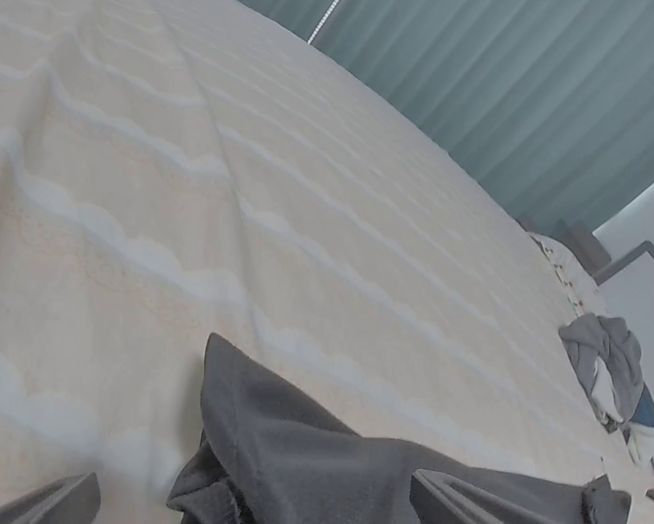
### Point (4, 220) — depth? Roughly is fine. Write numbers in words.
eighty-nine millimetres

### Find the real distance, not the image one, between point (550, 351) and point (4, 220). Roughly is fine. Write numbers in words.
six hundred forty-seven millimetres

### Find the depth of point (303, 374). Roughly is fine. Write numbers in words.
one hundred forty-five millimetres

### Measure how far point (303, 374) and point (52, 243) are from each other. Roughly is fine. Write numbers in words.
one hundred sixteen millimetres

